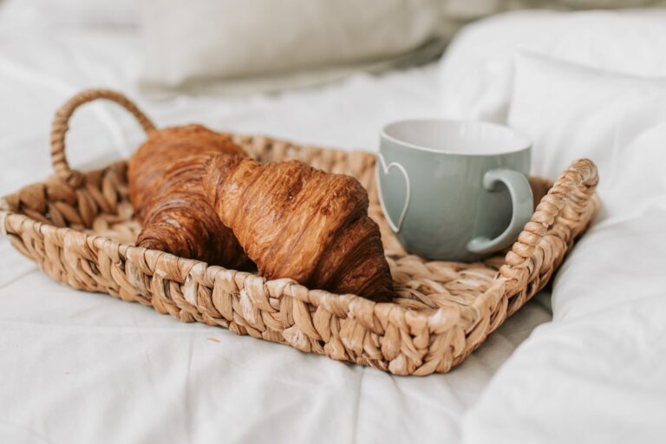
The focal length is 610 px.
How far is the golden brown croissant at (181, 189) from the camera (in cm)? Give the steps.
Edges: (189, 124), (189, 258)
Actual size ≈ 11.6 cm
Apparent size = 258 − 124 = 134 px
Distance = focal length × actual size / apparent size = 610 × 11.6 / 134 = 52.8 cm
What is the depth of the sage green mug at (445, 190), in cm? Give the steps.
Edges: (378, 193), (533, 193)
Actual size ≈ 13.3 cm
Apparent size = 533 − 378 = 155 px
Distance = focal length × actual size / apparent size = 610 × 13.3 / 155 = 52.3 cm
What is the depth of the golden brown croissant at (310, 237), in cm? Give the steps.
Edges: (211, 160), (390, 300)
Actual size ≈ 16.3 cm
Apparent size = √((390 − 211)² + (300 − 160)²) = 227 px
Distance = focal length × actual size / apparent size = 610 × 16.3 / 227 = 43.8 cm
